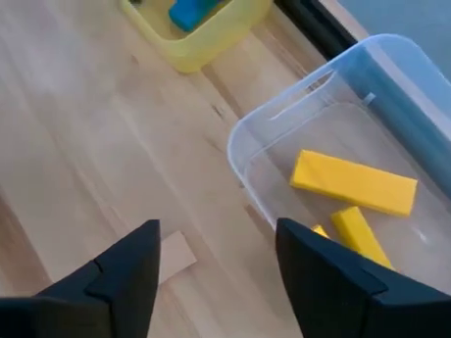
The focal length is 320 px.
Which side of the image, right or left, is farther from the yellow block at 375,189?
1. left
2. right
1. left
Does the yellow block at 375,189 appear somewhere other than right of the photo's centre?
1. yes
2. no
2. no
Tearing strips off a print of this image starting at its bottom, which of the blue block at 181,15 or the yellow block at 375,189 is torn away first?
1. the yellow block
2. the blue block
1. the yellow block
